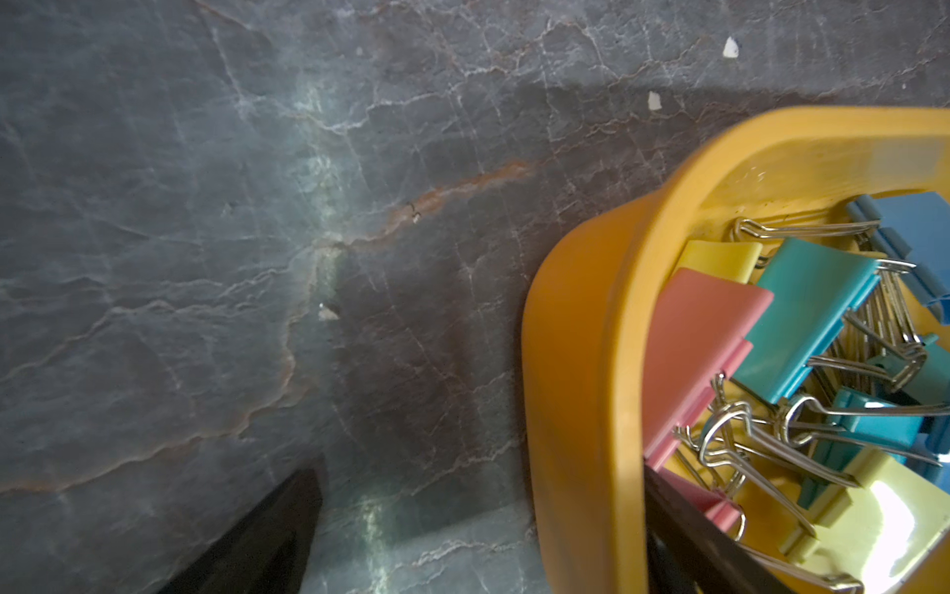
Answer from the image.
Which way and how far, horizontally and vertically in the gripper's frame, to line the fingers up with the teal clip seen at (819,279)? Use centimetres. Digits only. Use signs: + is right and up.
11.6, 4.2
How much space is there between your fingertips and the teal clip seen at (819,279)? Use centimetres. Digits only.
12.9
